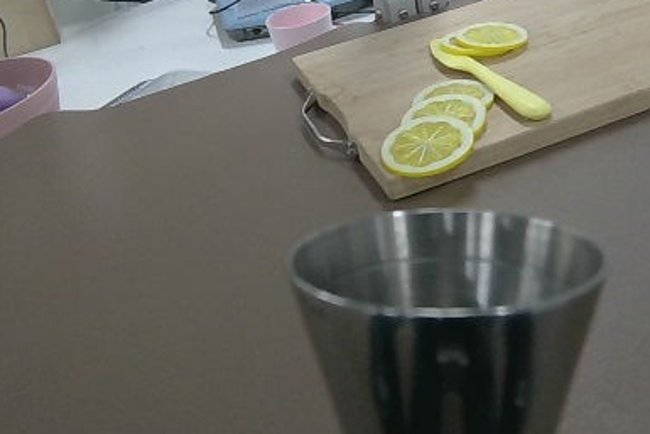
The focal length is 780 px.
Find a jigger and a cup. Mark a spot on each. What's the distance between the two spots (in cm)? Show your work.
Jigger: at (446, 318), depth ≈ 11.0 cm
Cup: at (292, 26), depth ≈ 91.1 cm
Difference across the image ≈ 17.4 cm
Depth difference = 91.1 − 11.0 = 80.1 cm
Total distance = √(difference across the image² + depth difference²) = √(17.4² + 80.1²) = 82.0 cm
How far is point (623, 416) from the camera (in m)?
0.320
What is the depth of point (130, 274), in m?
0.470
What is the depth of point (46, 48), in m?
1.222
